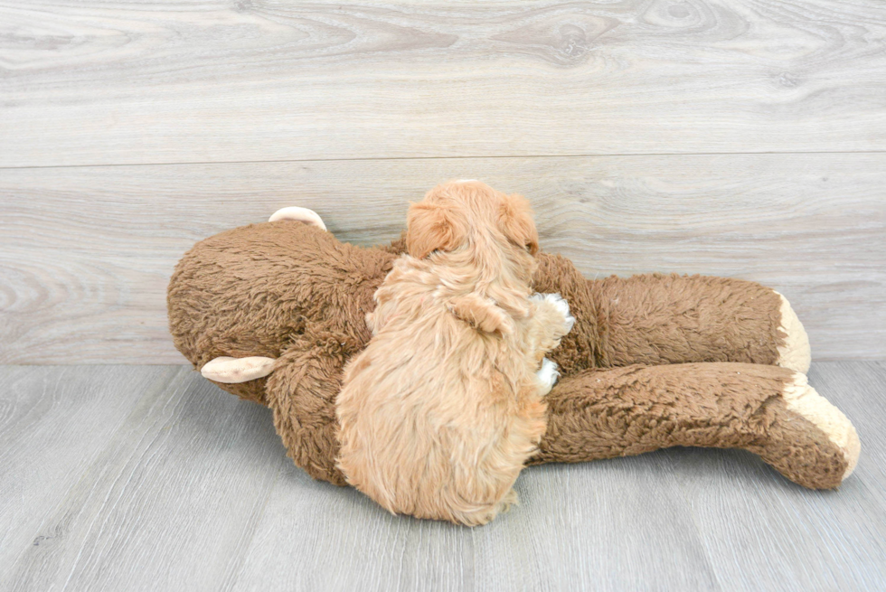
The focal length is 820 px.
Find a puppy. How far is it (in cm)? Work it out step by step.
Pixel: (453, 361)
Endpoints: (420, 515), (488, 187)
Apparent size = √((488 − 420)² + (515 − 187)²) = 335 px
Physical size ≈ 26.5 cm
Depth = focal length × physical size ÷ apparent size = 820 × 26.5 ÷ 335 = 64.9 cm
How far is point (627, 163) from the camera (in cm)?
78.7
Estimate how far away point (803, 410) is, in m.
0.674
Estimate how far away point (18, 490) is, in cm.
72.7
